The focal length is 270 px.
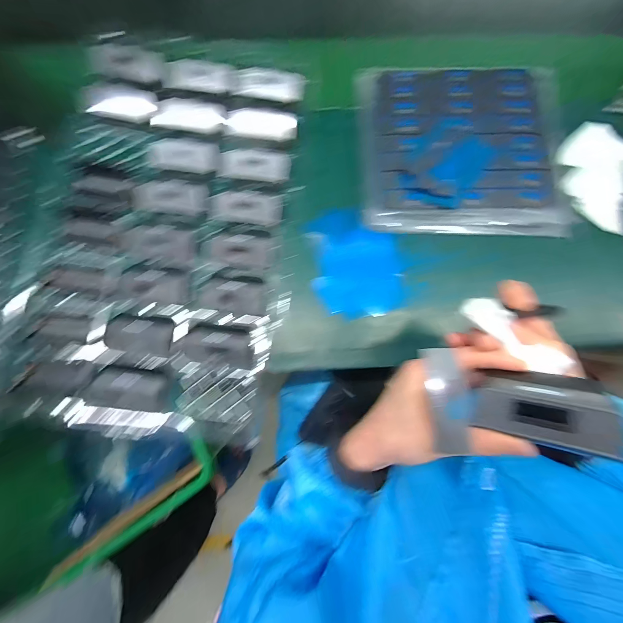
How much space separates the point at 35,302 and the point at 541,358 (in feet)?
1.613

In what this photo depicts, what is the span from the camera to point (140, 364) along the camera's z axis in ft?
0.969

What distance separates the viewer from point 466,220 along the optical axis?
1.106ft

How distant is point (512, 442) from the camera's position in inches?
6.96

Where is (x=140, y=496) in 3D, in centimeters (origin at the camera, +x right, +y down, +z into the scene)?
(-40.2, 43.4, 63.8)

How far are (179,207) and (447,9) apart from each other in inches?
35.24

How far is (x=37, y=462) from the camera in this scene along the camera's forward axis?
586 millimetres

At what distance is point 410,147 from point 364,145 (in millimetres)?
60

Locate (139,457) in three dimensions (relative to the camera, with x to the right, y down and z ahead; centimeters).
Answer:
(-40.7, 34.6, 64.4)

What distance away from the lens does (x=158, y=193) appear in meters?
0.333

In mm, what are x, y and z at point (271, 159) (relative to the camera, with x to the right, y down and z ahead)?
(-50, -190, 341)

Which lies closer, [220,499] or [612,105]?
[612,105]

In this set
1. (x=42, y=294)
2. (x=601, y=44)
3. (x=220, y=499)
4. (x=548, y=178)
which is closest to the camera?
(x=42, y=294)

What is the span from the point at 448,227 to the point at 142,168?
390mm

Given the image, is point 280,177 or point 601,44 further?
point 601,44

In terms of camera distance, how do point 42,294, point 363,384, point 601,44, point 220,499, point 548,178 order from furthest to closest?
point 220,499
point 601,44
point 548,178
point 42,294
point 363,384

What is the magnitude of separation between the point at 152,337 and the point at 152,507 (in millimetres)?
364

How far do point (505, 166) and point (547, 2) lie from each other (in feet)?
1.928

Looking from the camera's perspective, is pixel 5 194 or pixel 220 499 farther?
pixel 220 499

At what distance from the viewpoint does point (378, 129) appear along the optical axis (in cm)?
37.4

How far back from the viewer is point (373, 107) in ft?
1.233

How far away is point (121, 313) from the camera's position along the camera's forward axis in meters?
0.317

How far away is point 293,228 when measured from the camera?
333 mm
